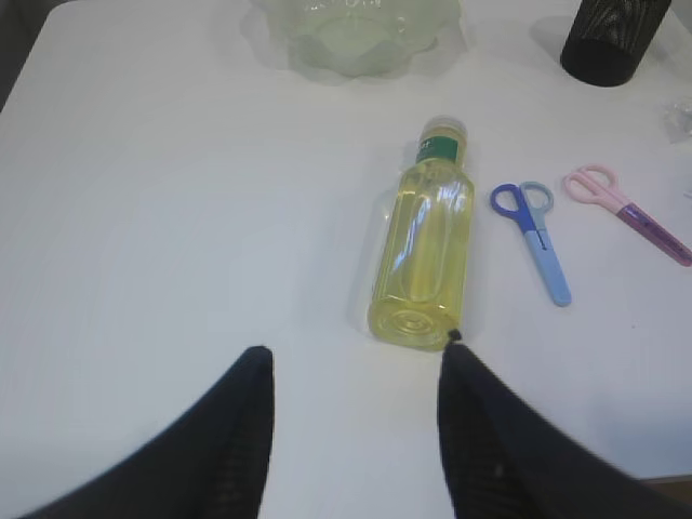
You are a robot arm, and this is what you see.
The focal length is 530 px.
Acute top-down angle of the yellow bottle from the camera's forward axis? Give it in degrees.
Around 10°.

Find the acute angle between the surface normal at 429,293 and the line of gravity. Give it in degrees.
Around 13°.

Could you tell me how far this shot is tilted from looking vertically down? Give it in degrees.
Around 35°.

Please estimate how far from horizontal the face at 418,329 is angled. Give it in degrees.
Around 86°.

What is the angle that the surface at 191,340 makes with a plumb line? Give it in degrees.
Around 90°.

